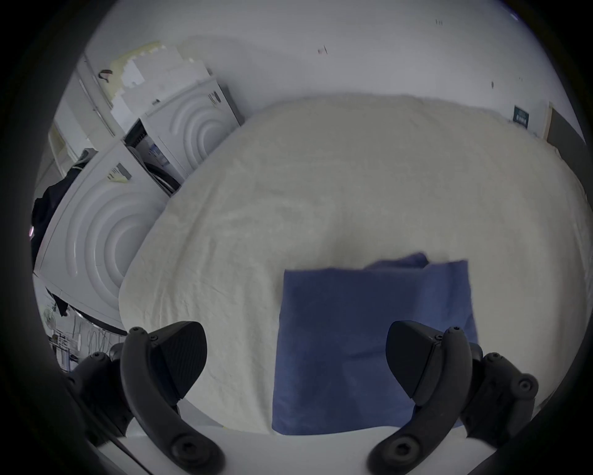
Prompt: How much distance separates the camera from point (298, 357), in m?
Response: 0.154

Prompt: How much distance separates the camera from point (298, 364), in m?
Response: 0.150

Prompt: How much distance separates the camera from point (394, 263), in m?
Response: 0.198

Prompt: How much distance separates the camera from point (215, 313), in m?
Response: 0.226

Prompt: How much distance separates the camera from point (213, 350), in m?
Response: 0.194

Prompt: How much distance separates the camera from point (157, 185), in m?
Response: 0.535

Prompt: How far back from the lens is point (316, 280), in m?
Response: 0.201

Prompt: need distance point (316, 280) to point (157, 185)
(in m)
Response: 0.721

